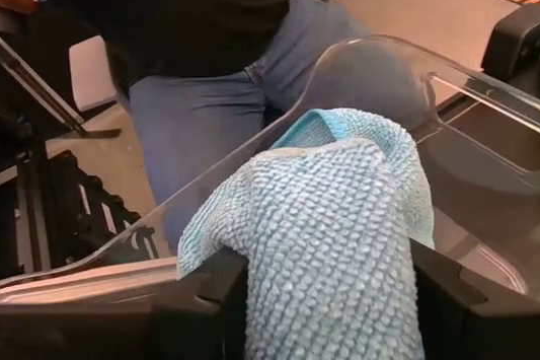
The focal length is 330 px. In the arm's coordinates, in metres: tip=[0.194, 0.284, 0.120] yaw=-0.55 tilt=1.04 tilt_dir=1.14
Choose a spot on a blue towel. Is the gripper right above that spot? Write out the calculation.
Blue towel: pixel (319, 218)
Where the gripper would land: (323, 236)
Offset right in the picture ≈ 0.003 m
Offset up in the picture ≈ -0.013 m (measured parallel to the ground, though from here the point appears above the landing spot)
Picture right, in the arm's axes = (cos(yaw), sin(yaw)) = (cos(-0.55), sin(-0.55)) = (0.853, -0.523)
Picture up, in the arm's axes = (-sin(yaw), cos(yaw)) = (0.523, 0.853)
Move = offset right × picture right + offset up × picture up = 0.003 × (0.853, -0.523) + (-0.013) × (0.523, 0.853) = (-0.004, -0.013) m
Target = tip + move = (0.194, 0.284) + (-0.004, -0.013) = (0.190, 0.271) m
Distance to move = √((-0.004)² + (-0.013)²) = 0.014 m
Lined up (within 0.02 m)? 0.014 < 0.02, so yes
